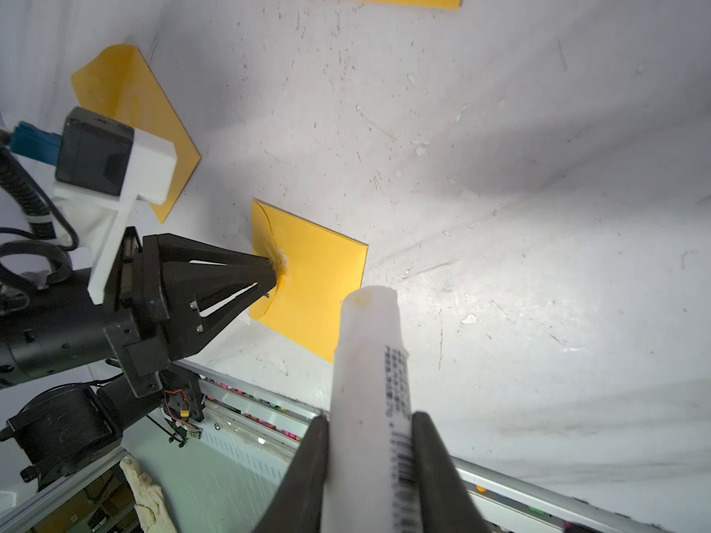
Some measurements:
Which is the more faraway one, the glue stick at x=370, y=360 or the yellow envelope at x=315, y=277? The yellow envelope.
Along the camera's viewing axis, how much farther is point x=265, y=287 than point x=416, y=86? 0.089 m.
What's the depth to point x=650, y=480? 0.161 m.
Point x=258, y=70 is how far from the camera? 0.213 m.
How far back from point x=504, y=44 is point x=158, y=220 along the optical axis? 0.199 m.
